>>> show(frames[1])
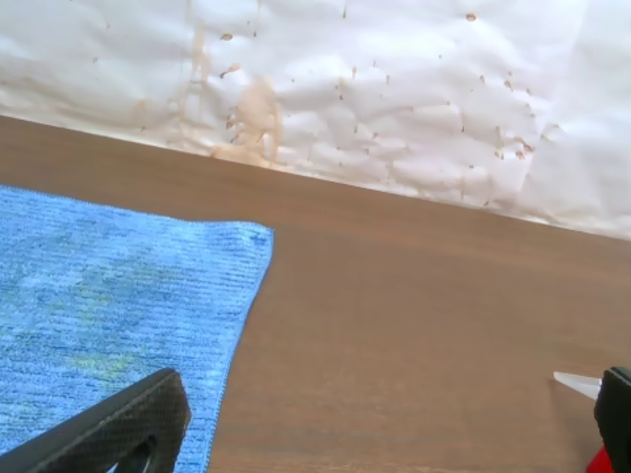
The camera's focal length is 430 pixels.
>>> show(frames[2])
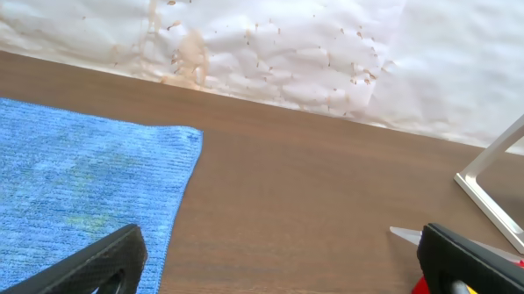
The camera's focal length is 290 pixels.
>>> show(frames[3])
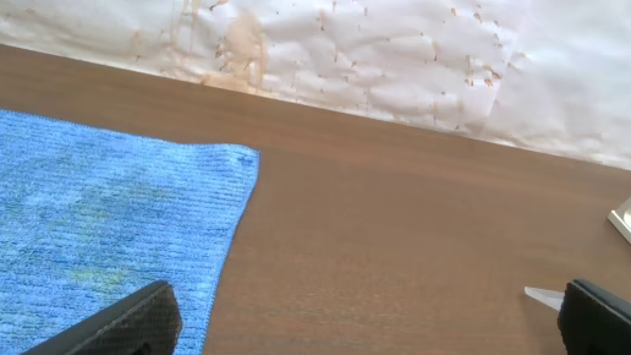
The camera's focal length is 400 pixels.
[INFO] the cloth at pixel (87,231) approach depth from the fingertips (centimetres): 16.7
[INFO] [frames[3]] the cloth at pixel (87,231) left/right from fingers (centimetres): left 22.6
